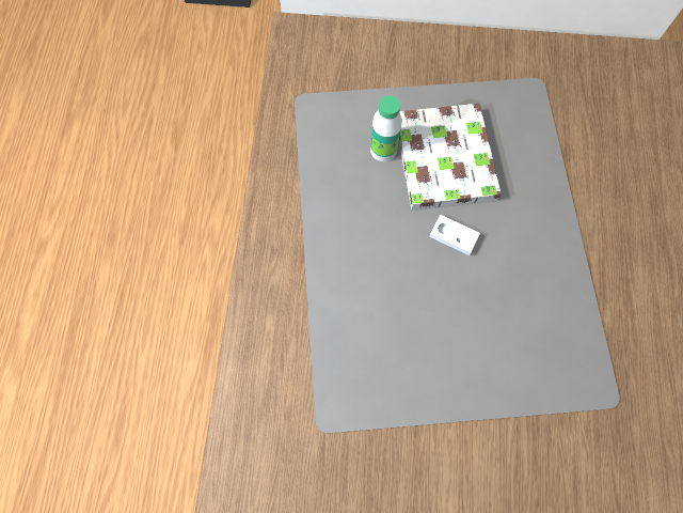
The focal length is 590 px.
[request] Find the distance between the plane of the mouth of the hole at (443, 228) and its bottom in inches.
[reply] 0.4
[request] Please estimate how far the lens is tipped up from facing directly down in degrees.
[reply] 20
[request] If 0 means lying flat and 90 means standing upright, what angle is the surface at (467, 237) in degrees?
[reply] 0
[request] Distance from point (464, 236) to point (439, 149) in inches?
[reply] 5.8
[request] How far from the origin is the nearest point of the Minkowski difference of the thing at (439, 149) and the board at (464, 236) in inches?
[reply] 0.7
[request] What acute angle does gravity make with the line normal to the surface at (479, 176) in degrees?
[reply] 0
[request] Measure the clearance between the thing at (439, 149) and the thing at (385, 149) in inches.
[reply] 0.2
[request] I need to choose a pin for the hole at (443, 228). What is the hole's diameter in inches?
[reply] 0.7
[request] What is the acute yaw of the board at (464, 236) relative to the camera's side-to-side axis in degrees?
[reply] 27
